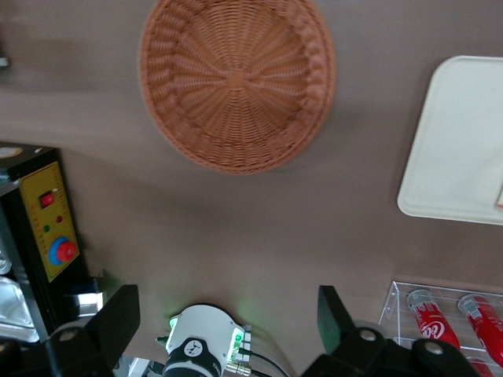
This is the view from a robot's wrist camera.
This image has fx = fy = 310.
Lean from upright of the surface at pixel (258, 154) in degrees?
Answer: 38
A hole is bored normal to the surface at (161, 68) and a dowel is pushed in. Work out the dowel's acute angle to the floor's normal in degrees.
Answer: 56
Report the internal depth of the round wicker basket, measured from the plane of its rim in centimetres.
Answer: 4.3
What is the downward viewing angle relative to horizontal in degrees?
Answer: 63
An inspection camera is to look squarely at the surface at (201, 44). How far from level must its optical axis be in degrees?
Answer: 90
